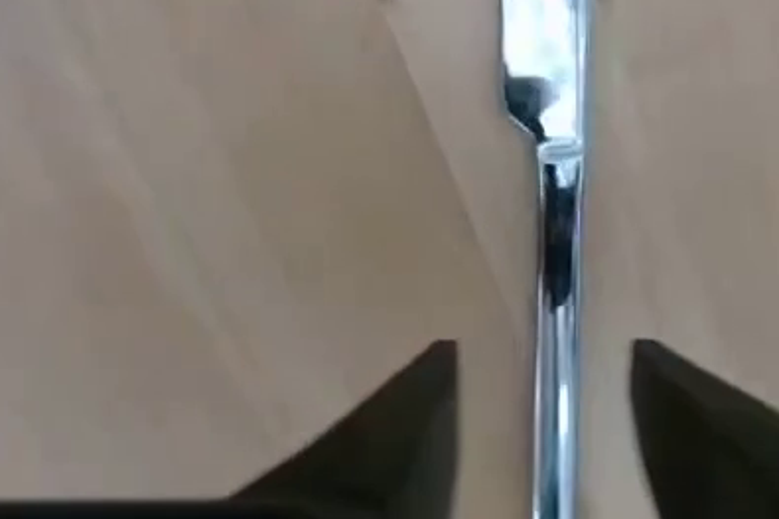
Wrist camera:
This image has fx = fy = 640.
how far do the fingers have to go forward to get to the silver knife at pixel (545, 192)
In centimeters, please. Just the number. 5.6
